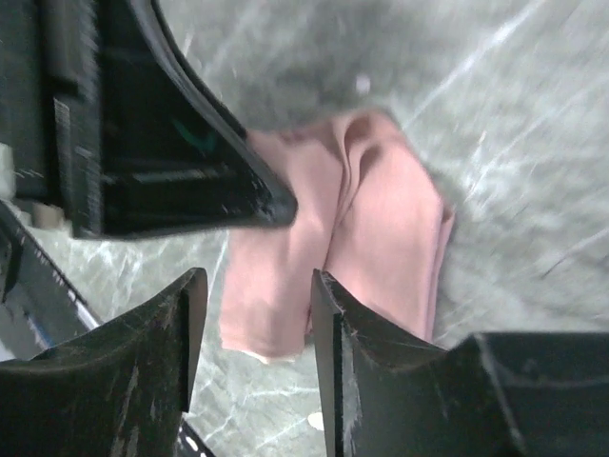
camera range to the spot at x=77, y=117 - 119 millimeters
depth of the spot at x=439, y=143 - 166 millimeters
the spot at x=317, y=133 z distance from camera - 191 millimeters
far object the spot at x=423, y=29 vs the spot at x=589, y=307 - The spot at x=423, y=29
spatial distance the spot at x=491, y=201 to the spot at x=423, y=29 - 73 millimeters
